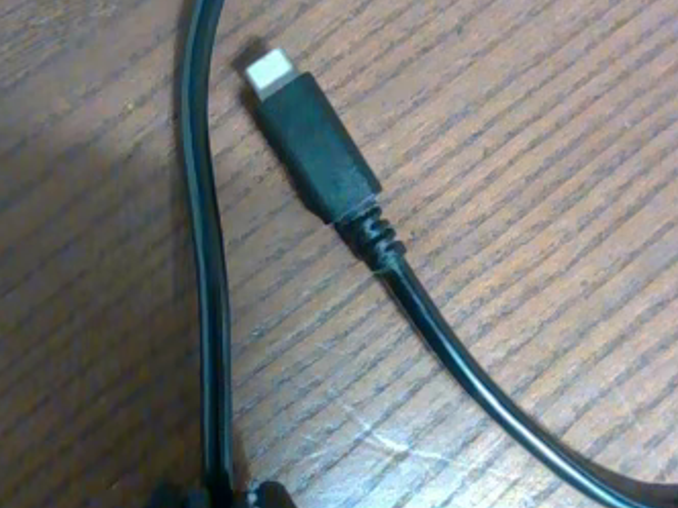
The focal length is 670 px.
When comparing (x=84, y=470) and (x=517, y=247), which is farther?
(x=517, y=247)

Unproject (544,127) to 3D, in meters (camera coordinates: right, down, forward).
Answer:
(0.034, -0.021, 0.122)

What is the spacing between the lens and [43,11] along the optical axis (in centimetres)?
9.8

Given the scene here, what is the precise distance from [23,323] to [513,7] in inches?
3.83

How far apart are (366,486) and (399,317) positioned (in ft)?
0.090

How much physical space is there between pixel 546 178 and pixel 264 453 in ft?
0.218

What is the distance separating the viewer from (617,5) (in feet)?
0.423

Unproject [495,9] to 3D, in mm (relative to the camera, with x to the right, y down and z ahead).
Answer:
(26, -42, 122)

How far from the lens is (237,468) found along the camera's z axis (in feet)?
0.327

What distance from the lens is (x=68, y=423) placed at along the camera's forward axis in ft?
0.304

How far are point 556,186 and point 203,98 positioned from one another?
6.2 cm

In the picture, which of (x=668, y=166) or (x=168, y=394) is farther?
(x=668, y=166)

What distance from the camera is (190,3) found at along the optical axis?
0.105m

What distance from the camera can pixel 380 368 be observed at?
0.108 meters

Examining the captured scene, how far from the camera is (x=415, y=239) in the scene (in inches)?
4.43

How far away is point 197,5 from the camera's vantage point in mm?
104

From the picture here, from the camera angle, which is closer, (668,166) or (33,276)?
(33,276)

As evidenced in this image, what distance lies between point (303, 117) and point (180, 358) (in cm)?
4.2

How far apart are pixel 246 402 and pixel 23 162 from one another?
50mm

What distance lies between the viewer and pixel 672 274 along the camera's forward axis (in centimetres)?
12.7

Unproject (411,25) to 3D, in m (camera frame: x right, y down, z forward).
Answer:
(0.011, -0.038, 0.116)
